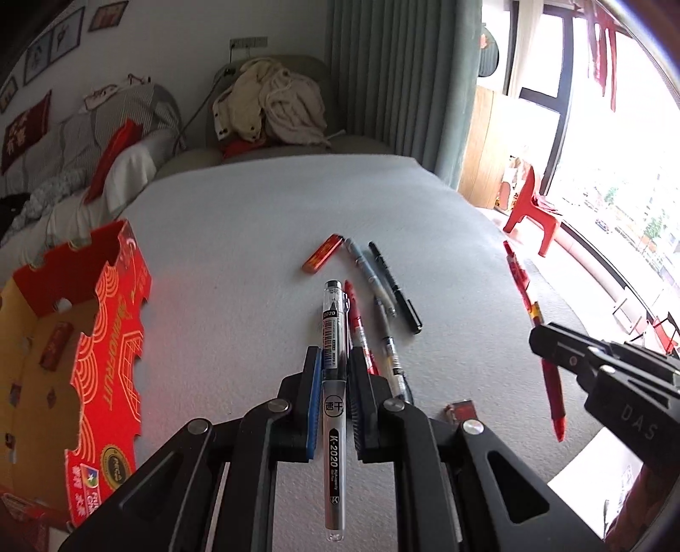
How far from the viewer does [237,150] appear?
1046 millimetres

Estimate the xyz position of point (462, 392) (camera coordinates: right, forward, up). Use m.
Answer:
(0.112, 0.193, -0.088)

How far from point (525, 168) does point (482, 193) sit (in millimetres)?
454

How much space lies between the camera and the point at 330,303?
13.6 centimetres

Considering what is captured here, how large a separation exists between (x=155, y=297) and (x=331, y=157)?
1.778 ft

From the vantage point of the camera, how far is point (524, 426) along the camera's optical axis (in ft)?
0.53

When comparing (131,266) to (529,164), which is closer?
(131,266)

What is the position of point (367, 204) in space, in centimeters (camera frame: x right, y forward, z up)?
(6.0, 42.7, 14.7)

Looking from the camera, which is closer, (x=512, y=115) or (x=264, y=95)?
(x=264, y=95)

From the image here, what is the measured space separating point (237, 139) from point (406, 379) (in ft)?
4.14

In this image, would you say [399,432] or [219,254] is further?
[219,254]

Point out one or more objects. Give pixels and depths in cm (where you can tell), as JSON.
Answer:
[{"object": "grey table cover", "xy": [254, 238], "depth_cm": 34.0}, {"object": "black cap", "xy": [331, 327], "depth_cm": 12.6}, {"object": "open red cardboard box", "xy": [106, 340]}, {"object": "red pen", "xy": [522, 285], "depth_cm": 13.3}]

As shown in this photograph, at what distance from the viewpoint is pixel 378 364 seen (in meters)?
0.21

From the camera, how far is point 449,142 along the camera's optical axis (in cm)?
72.2

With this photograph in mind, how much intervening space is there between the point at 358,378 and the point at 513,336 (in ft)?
0.78

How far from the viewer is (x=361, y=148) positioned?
0.95 meters

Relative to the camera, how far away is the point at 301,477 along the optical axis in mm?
144

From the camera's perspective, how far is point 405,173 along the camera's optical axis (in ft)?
1.87
